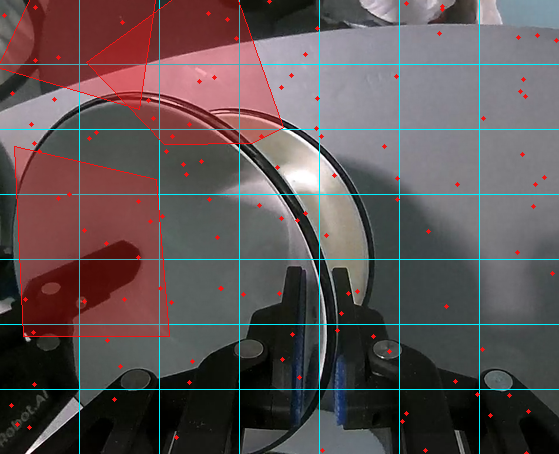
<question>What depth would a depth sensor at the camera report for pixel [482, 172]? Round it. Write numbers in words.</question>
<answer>sixteen centimetres</answer>
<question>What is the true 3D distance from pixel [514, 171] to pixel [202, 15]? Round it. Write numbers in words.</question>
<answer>forty-four centimetres</answer>
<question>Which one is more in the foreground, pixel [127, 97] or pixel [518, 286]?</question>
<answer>pixel [127, 97]</answer>
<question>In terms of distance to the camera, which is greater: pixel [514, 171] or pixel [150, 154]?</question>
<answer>pixel [514, 171]</answer>
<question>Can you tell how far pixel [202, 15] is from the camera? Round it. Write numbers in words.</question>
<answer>forty-two centimetres</answer>
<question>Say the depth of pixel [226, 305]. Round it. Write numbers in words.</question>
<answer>fifteen centimetres</answer>
